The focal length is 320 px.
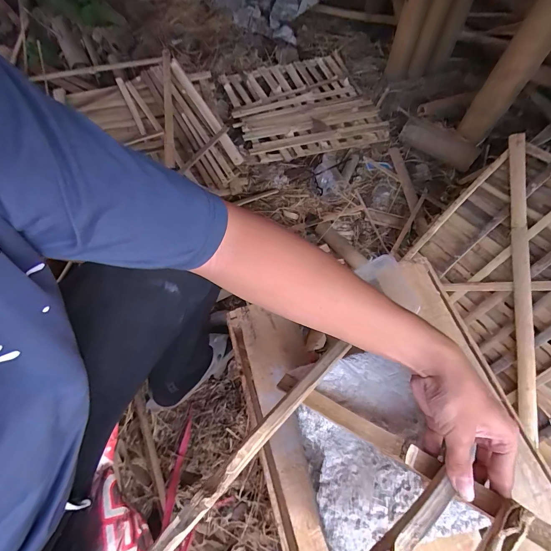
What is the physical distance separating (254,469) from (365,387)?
1.471 feet

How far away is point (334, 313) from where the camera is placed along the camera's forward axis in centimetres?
30.0

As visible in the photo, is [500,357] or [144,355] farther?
[500,357]

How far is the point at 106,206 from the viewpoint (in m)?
0.213

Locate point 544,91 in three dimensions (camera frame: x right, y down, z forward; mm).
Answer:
(941, -642, 1111)

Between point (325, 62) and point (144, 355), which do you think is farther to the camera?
point (325, 62)

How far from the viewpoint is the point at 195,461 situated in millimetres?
698

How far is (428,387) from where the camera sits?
30.3 cm

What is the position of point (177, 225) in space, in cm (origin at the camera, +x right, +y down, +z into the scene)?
(-8.0, -4.1, 26.0)

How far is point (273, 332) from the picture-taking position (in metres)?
0.509

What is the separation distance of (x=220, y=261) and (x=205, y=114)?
2.897ft

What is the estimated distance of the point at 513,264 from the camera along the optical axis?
72.8cm

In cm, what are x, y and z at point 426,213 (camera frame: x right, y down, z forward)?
(47.5, -19.6, 100.2)

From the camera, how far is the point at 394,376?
14.87 inches

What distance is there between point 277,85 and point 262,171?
1.358 feet

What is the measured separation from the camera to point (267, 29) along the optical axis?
1.409 meters

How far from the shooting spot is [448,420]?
0.935 ft

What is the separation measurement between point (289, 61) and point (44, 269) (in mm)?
1373

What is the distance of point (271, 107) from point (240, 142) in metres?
0.229

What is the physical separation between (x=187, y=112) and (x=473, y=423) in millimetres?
1080

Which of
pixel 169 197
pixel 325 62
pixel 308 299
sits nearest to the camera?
pixel 169 197

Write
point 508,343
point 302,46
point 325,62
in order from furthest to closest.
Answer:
1. point 302,46
2. point 325,62
3. point 508,343

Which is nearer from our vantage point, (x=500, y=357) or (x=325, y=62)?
(x=500, y=357)
